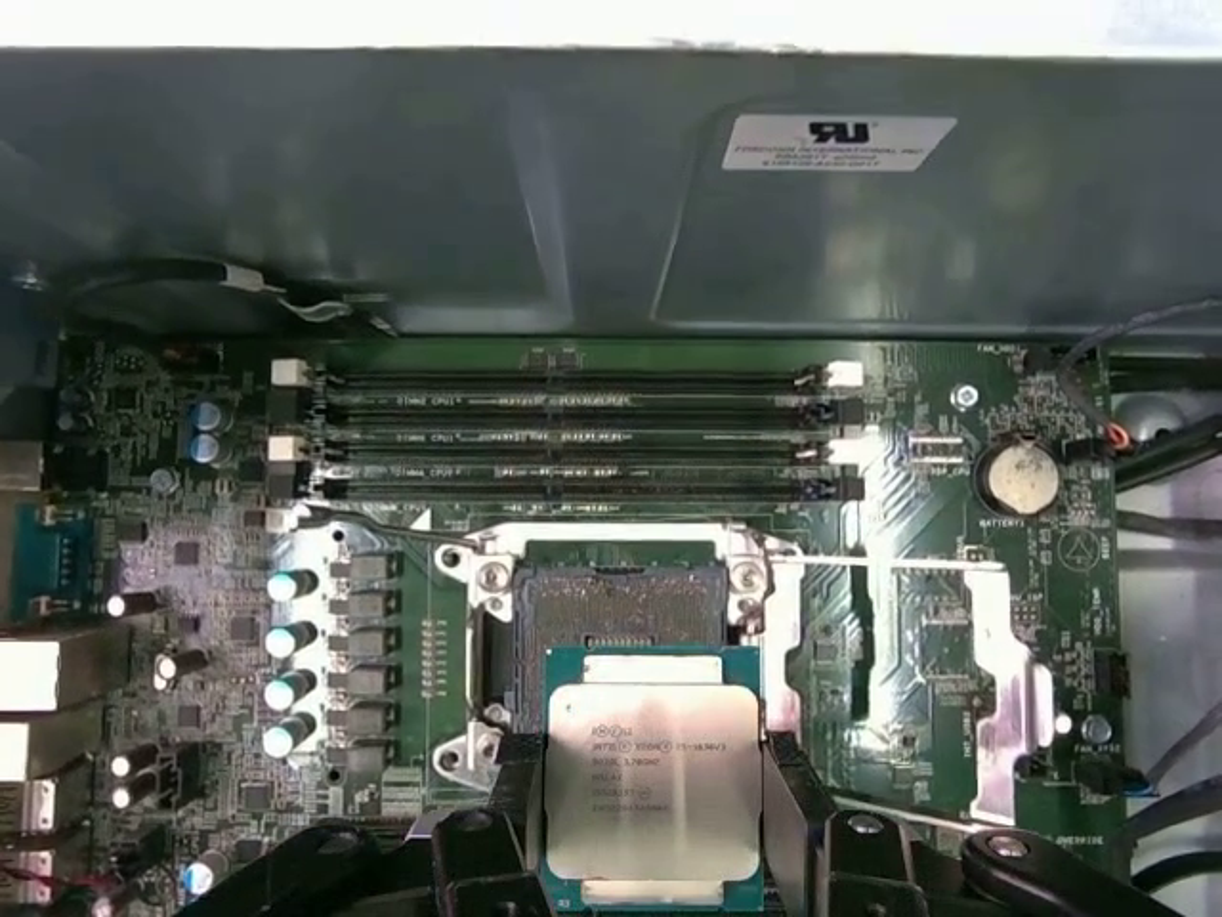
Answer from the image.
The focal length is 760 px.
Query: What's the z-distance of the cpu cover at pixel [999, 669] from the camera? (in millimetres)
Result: Along the camera's viewing axis, the cpu cover at pixel [999, 669] is 168 millimetres out.
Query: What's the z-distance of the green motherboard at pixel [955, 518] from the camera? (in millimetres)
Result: Along the camera's viewing axis, the green motherboard at pixel [955, 518] is 215 millimetres out.
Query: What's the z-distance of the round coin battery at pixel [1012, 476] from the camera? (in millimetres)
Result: Along the camera's viewing axis, the round coin battery at pixel [1012, 476] is 210 millimetres out.
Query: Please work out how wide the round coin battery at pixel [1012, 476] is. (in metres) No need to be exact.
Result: The width across the round coin battery at pixel [1012, 476] works out to 0.02 metres.
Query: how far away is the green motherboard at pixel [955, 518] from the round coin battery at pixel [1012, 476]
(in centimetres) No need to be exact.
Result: The actual distance between the round coin battery at pixel [1012, 476] and the green motherboard at pixel [955, 518] is close to 2 centimetres.
